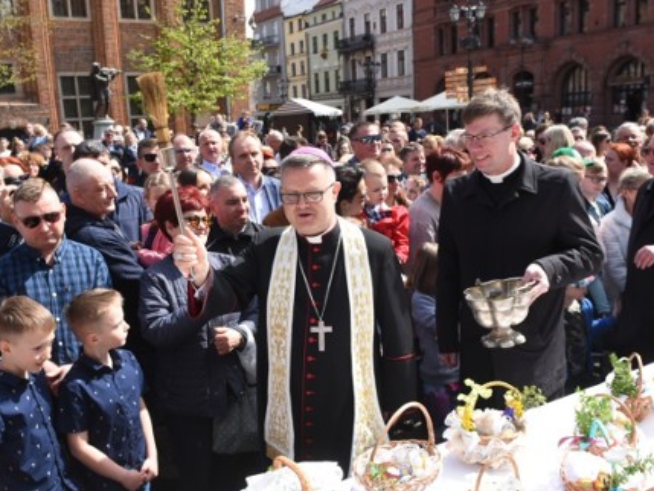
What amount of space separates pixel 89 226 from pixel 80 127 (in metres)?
21.5

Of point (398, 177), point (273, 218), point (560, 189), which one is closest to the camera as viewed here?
point (560, 189)

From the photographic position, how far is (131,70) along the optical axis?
24.2 m

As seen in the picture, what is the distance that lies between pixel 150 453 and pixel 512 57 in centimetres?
3684

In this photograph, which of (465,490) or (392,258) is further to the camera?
(392,258)

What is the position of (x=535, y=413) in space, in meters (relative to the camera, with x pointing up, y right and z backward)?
(-0.70, 0.87, -2.77)

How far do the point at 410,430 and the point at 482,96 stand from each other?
2377 mm

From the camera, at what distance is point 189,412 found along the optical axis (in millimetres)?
3319

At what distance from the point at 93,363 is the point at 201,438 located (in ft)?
2.94

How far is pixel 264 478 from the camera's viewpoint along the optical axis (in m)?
2.00

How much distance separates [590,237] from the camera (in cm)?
316

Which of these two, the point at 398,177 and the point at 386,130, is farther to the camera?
the point at 386,130

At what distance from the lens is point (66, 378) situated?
8.89 feet

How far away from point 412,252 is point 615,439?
2.48 meters

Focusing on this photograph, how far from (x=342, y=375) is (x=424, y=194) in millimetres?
2313

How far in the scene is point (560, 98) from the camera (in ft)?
114

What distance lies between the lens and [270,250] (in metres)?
2.97

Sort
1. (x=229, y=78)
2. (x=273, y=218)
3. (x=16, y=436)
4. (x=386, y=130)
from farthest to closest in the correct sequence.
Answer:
(x=229, y=78), (x=386, y=130), (x=273, y=218), (x=16, y=436)

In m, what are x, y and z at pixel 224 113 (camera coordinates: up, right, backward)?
(5.19, -4.04, -26.20)

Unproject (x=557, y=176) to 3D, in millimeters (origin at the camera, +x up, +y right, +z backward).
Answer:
(324, 1078, -3166)

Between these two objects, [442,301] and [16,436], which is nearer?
[16,436]

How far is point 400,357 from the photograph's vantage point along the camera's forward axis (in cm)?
287

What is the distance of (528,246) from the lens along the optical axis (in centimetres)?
317
